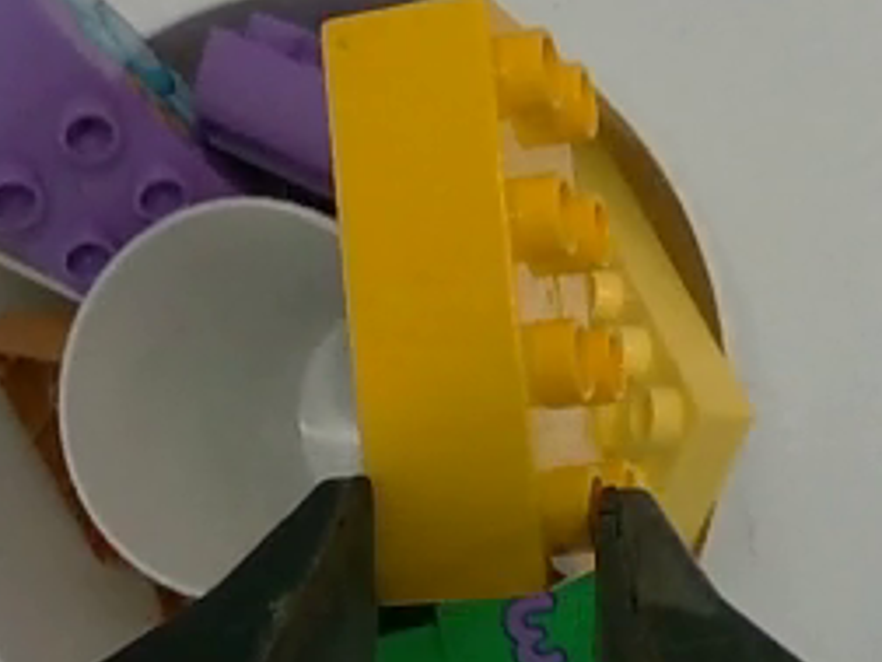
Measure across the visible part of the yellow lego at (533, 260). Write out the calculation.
True size ≈ 6.0 cm
Opposite edges: (504, 15), (569, 551)
Size in the image = sqrt((569 - 504)^2 + (551 - 15)^2) = 540 px
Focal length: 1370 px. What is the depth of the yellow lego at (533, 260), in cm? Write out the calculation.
Depth = focal length * true size / size in the image = 1370 * 6.0 / 540 = 15.2 cm
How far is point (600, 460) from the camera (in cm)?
15.6
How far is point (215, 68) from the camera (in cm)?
21.6
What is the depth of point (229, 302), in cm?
22.6
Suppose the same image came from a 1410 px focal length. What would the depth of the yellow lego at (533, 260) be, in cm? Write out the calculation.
Depth = focal length * true size / size in the image = 1410 * 6.0 / 540 = 15.7 cm
